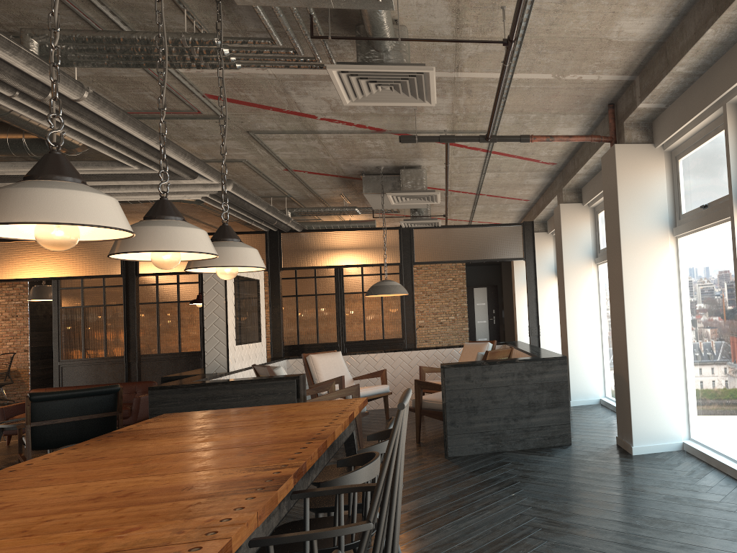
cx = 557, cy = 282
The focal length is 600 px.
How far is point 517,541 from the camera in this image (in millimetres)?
3298

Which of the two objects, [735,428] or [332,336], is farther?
[332,336]

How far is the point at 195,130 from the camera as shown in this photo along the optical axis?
18.0 feet

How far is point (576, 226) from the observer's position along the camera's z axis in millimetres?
7969

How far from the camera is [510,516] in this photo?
3714mm

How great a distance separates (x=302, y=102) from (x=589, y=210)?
159 inches

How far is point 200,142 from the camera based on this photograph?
5.86 m

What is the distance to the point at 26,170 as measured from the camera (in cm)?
511

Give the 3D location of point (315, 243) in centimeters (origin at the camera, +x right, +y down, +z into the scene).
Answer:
(-376, -61, 926)

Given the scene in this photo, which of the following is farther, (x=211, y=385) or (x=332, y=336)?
(x=332, y=336)

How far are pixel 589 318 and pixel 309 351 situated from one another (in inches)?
203

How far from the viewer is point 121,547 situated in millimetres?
1329

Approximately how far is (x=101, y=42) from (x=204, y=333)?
11.7ft

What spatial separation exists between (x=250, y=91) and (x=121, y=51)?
1.26 m

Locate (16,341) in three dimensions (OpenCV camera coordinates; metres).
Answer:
(-11.37, 1.24, 12.58)

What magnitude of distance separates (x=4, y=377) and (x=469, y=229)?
1086 cm

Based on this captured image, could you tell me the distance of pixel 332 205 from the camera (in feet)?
30.7

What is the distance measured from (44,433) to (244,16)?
461 centimetres

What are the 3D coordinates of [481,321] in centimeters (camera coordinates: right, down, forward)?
(-218, 110, 1689)

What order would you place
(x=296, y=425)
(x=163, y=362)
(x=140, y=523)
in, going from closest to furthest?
1. (x=140, y=523)
2. (x=296, y=425)
3. (x=163, y=362)

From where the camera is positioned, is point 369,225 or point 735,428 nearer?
point 735,428

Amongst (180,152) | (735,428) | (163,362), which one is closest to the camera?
(735,428)

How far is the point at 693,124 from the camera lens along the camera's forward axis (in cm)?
465
